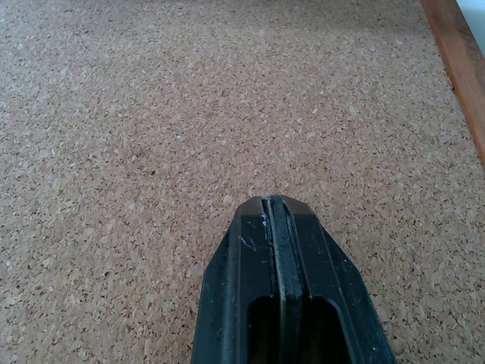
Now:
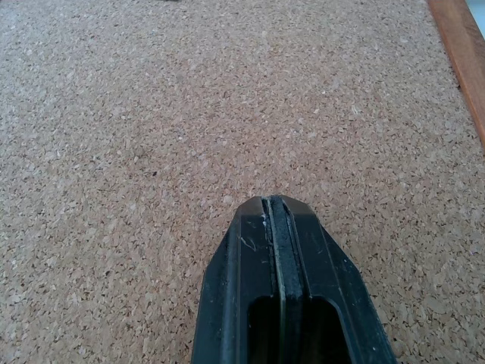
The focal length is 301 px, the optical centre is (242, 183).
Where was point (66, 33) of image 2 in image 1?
[58, 28]
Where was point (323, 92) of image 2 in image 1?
[321, 92]
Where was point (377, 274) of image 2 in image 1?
[376, 273]
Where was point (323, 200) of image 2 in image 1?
[322, 200]
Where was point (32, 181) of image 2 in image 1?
[26, 180]
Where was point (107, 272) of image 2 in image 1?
[107, 273]
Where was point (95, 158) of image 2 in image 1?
[92, 157]
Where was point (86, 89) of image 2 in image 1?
[81, 85]
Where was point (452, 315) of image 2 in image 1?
[450, 313]
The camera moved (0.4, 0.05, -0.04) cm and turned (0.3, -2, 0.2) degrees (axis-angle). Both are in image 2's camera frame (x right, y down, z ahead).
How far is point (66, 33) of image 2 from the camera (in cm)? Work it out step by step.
In image 1: (58, 28)
Lens distortion: small
Without the rotation = (58, 28) rotated by (-0.3, 2, -0.2) degrees = (72, 34)
Disparity in x = 72 - 66 = 6 px, too small to triangulate
Depth ≈ 16.7 cm
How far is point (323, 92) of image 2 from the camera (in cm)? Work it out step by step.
In image 1: (321, 92)
Lens distortion: small
Without the rotation = (321, 92) rotated by (-0.3, 2, -0.2) degrees = (332, 93)
Disparity in x = 332 - 323 = 9 px, too small to triangulate
Depth ≈ 13.6 cm
